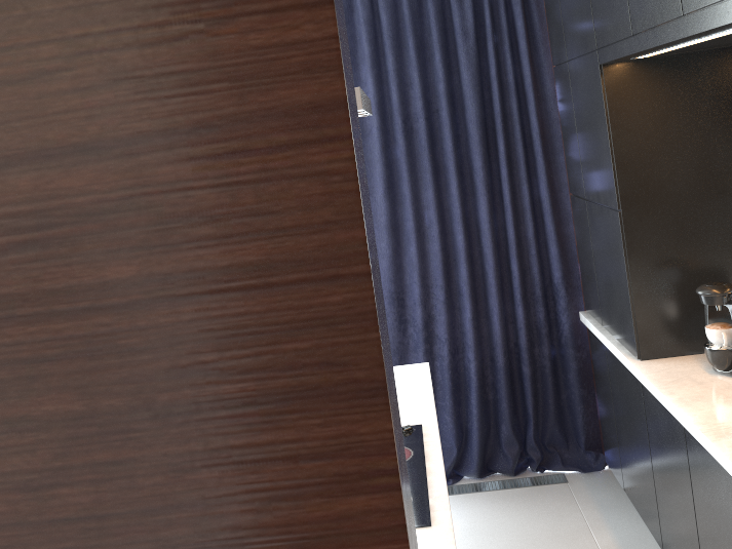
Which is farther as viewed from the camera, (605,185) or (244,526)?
(605,185)

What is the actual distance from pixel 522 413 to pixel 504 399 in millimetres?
167

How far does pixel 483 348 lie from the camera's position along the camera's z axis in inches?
179

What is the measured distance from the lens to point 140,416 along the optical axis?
0.46m

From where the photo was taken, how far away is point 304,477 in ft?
1.53

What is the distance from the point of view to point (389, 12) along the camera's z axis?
423 cm

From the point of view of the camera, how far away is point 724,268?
3.41 meters

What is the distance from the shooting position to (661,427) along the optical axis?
3.29 m

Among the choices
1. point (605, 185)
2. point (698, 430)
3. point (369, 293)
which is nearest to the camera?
point (369, 293)

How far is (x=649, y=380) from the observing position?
10.6 feet

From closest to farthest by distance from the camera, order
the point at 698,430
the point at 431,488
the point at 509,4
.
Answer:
the point at 431,488
the point at 698,430
the point at 509,4

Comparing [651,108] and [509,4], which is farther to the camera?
[509,4]

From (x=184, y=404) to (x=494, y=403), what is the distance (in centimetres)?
422

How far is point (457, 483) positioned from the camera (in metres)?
4.56

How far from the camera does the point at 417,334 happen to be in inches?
177

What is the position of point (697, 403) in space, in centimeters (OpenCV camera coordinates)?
(103, 39, 294)

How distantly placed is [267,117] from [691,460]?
282 cm

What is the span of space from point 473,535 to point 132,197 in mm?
3772

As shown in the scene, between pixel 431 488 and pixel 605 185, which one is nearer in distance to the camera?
pixel 431 488

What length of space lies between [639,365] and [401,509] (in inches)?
122

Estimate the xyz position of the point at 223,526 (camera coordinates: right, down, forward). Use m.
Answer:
(-0.07, 0.13, 0.47)

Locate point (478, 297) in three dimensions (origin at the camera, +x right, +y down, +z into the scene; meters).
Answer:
(0.55, 0.11, 4.51)

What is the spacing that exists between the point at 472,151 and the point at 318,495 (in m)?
3.96
